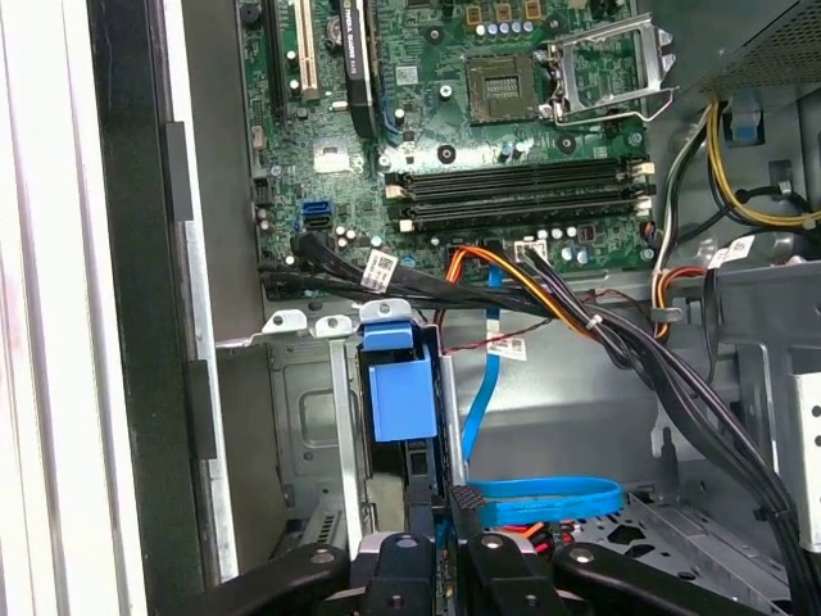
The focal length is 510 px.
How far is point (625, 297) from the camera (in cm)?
31.8
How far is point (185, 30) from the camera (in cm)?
16.7
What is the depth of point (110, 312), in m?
0.16
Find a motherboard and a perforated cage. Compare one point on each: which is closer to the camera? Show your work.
Motherboard: pixel (408, 137), depth ≈ 31.5 cm
Perforated cage: pixel (783, 57), depth ≈ 25.3 cm
Compare the depths: 25.3 < 31.5
Closer to the camera: perforated cage
